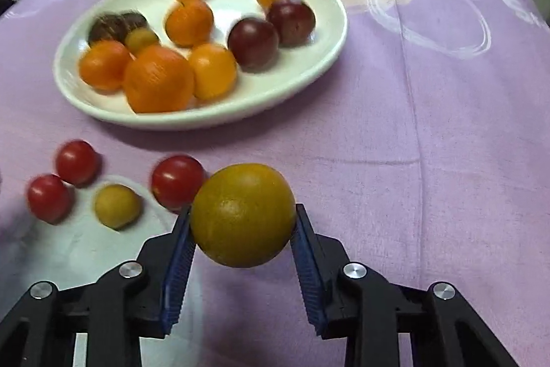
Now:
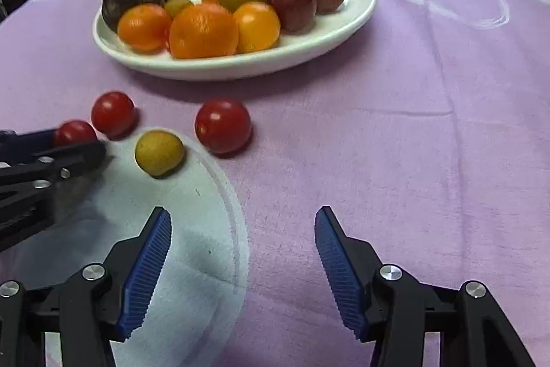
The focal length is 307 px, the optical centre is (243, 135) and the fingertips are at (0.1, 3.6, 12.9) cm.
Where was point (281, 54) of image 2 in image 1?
[238, 106]
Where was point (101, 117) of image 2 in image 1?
[63, 166]
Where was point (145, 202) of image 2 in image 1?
[105, 252]
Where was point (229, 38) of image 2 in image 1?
[181, 88]
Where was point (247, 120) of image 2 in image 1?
[202, 176]
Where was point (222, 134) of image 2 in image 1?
[175, 193]
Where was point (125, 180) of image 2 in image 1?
[86, 228]
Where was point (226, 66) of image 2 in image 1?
[180, 121]
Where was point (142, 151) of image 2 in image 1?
[100, 206]
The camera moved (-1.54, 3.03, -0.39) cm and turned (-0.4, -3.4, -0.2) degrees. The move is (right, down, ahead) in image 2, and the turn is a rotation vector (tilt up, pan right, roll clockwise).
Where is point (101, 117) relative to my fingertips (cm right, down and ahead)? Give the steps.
Same point in image 1: (63, 166)
Lens distortion: too large to triangulate
Estimated depth ≈ 18.3 cm
Right of the camera ≈ -9.2 cm
Down from the camera ≈ -1.1 cm
Offset = (right, down, depth) − fingertips = (-9.2, -1.1, 18.3) − (0.1, 3.6, 12.9) = (-9.3, -4.7, 5.4) cm
Is that point where the fingertips would close? no
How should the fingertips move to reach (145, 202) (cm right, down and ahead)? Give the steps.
Same point in image 1: (105, 252)
Lens distortion: too large to triangulate
Estimated depth ≈ 16.5 cm
Right of the camera ≈ -5.5 cm
Down from the camera ≈ 3.8 cm
Offset = (right, down, depth) − fingertips = (-5.5, 3.8, 16.5) − (0.1, 3.6, 12.9) = (-5.6, 0.2, 3.6) cm
Is that point where the fingertips would close? no
